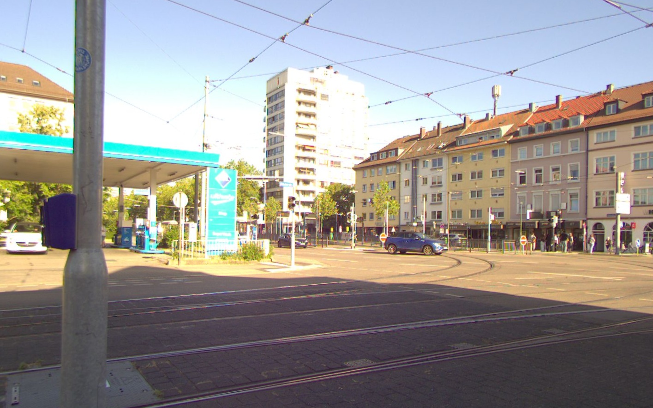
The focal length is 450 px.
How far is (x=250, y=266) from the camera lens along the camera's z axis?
17.0 metres

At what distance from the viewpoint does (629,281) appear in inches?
536

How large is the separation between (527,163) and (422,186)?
725 inches

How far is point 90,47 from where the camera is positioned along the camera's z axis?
164 cm

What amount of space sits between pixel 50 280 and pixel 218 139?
1984 centimetres

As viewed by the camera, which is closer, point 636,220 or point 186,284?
point 186,284

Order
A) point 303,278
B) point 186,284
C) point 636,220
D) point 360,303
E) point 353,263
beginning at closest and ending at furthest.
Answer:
point 360,303 < point 186,284 < point 303,278 < point 353,263 < point 636,220

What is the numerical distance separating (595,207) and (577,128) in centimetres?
973

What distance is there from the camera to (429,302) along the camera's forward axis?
859cm

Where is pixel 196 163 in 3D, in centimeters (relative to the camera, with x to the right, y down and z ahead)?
(-710, -213, 2422)

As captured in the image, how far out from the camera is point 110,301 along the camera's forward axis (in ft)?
25.6

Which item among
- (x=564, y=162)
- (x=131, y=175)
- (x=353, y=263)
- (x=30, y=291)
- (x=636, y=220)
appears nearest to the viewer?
(x=30, y=291)

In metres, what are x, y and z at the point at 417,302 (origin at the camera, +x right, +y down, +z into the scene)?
(1.70, 1.79, 8.72)

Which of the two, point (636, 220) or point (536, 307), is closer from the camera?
point (536, 307)

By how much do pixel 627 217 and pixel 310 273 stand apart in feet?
172

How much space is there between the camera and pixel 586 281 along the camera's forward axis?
44.5 feet

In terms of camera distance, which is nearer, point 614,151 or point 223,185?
point 223,185

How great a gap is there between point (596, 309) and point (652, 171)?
53696mm

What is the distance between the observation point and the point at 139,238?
2541 cm

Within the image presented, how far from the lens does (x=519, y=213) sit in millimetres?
64767

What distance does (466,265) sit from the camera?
730 inches

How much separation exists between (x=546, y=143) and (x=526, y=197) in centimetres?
713

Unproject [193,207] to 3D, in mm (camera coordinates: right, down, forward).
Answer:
(-9982, 225, 33164)
